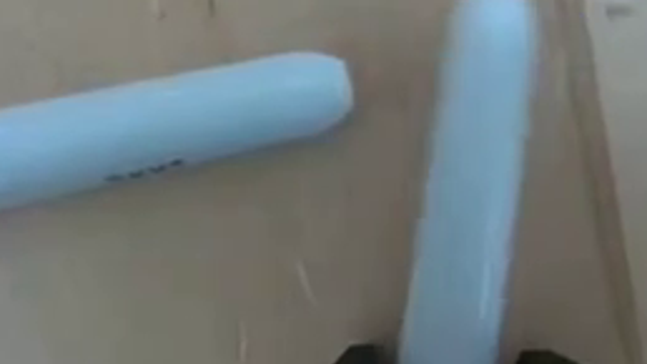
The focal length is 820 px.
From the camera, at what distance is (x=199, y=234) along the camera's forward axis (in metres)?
0.094

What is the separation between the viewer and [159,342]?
97 mm

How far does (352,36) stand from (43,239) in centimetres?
4.3

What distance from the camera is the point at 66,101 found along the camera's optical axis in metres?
0.091

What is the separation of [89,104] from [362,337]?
0.130 ft

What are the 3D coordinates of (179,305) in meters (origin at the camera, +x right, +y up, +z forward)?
(-0.017, -0.015, 0.096)

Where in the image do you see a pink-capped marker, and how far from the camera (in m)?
[455, 279], 0.090 m

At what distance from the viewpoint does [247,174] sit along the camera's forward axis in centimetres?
9.3

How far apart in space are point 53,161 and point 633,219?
0.209ft

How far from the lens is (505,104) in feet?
0.283

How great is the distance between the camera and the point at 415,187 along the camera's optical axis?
0.091 m

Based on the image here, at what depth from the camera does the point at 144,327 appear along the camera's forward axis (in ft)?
0.319

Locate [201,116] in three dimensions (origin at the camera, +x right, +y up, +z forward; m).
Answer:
(-0.013, 0.007, 0.089)

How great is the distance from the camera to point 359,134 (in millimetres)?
91

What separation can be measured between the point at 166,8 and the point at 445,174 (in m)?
0.035
